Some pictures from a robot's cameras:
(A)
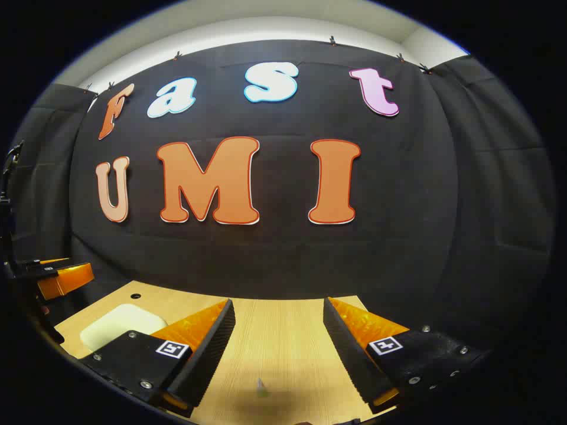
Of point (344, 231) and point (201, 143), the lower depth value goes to point (201, 143).
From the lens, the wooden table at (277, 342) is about 44.5 cm away.
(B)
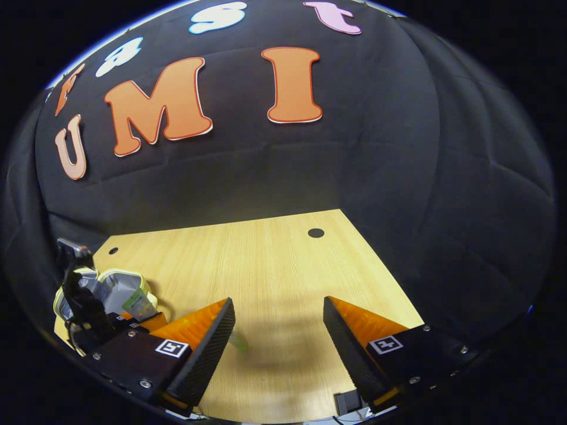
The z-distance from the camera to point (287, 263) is 49.5 cm.
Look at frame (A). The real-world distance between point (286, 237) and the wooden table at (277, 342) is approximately 39.0 cm.
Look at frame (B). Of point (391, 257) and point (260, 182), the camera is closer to point (260, 182).
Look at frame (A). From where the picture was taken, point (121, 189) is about 55.1 cm away.
